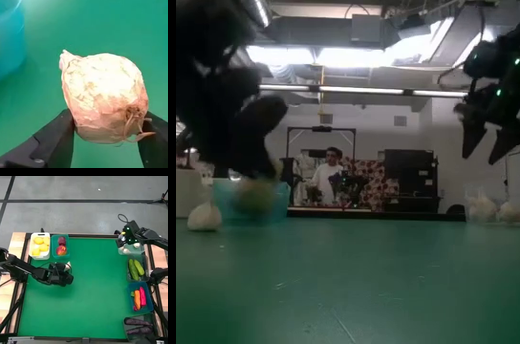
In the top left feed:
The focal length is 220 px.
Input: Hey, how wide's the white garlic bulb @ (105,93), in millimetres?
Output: ~34 millimetres
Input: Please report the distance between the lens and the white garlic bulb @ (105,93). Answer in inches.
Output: ~3.4 inches
